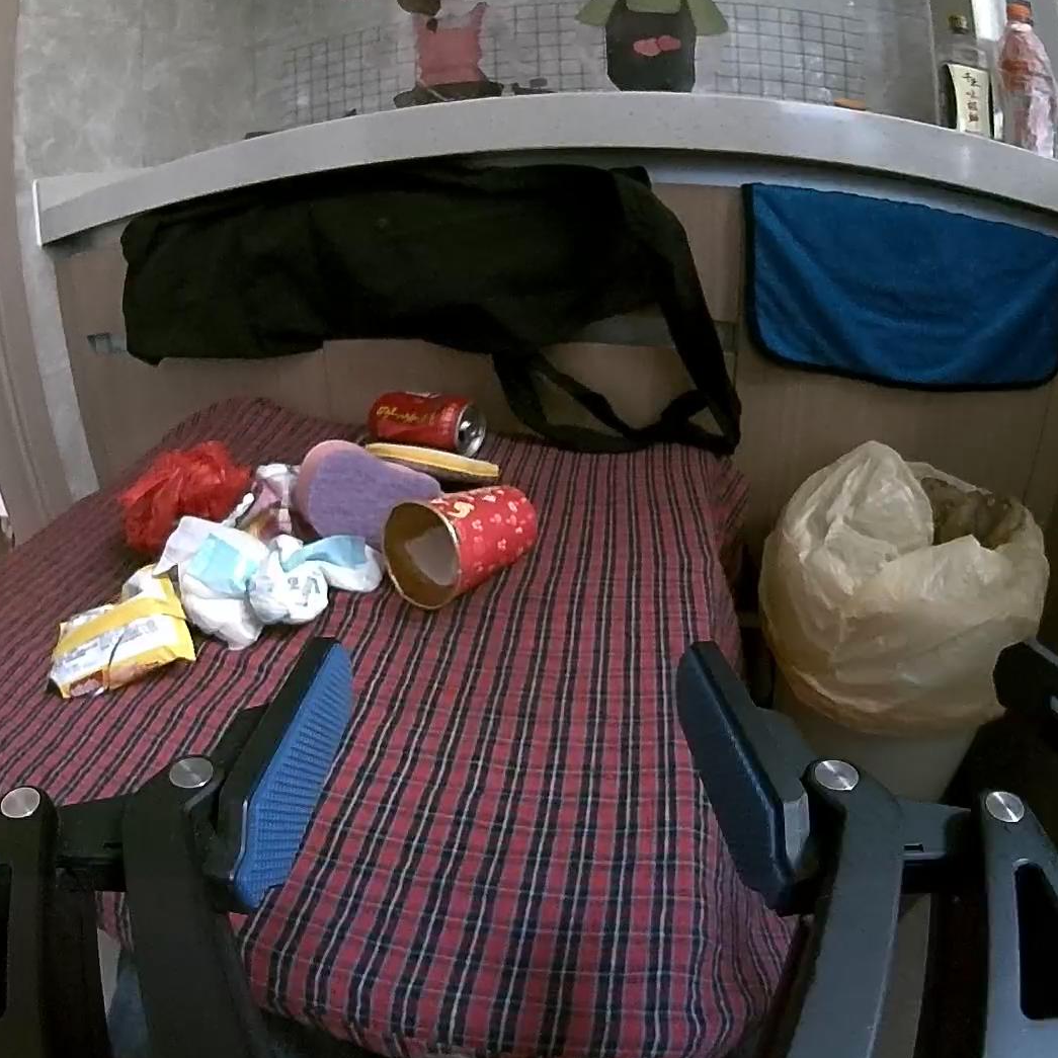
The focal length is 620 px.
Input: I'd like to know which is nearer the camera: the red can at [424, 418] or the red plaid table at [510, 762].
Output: red plaid table
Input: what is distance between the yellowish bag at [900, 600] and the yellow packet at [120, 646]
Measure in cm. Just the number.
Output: 47.6
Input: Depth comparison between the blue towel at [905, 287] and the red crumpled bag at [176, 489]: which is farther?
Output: blue towel
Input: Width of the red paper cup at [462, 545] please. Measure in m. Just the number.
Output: 0.059
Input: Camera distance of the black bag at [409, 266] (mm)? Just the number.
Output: 574
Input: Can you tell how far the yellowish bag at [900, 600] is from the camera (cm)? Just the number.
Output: 34.1
